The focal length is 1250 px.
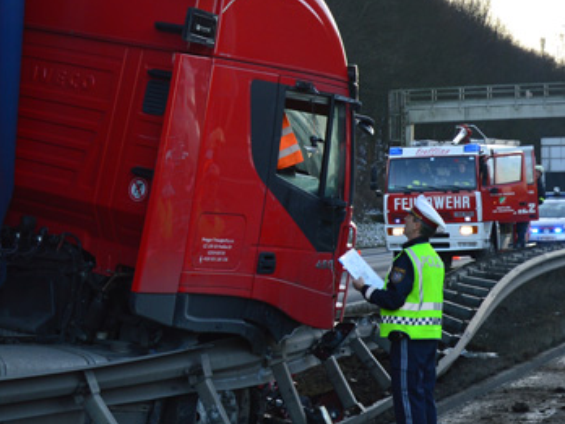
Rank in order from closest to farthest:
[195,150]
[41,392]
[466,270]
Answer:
[41,392]
[195,150]
[466,270]

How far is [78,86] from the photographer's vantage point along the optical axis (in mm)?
7205

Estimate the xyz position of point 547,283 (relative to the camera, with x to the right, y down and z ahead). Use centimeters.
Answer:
(402, 108, 1977)

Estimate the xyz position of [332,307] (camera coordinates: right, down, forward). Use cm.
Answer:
(32, 63, 841)

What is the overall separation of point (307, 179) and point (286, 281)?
2.17 ft

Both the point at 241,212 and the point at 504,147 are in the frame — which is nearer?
the point at 241,212

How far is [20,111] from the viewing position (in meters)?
7.27

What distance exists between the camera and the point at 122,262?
719 centimetres

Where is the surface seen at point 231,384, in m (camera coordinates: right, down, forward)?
(-0.31, 1.03, 7.53)

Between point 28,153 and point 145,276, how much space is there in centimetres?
109

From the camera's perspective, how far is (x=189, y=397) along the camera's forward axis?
7.38 meters

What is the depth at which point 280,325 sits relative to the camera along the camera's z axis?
7.87m

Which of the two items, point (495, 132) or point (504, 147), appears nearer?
point (504, 147)

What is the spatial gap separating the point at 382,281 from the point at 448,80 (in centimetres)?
5836

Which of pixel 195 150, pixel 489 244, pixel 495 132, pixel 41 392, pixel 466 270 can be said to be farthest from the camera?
pixel 495 132

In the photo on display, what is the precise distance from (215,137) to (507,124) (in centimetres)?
6917

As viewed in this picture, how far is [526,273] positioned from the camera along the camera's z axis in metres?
15.9

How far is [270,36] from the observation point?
759 cm

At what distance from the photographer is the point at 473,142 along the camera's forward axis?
85.0ft

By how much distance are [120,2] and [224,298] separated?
1832 millimetres

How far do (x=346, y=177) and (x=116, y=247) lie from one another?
194 cm

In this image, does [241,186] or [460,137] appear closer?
[241,186]

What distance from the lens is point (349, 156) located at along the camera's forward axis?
8541mm
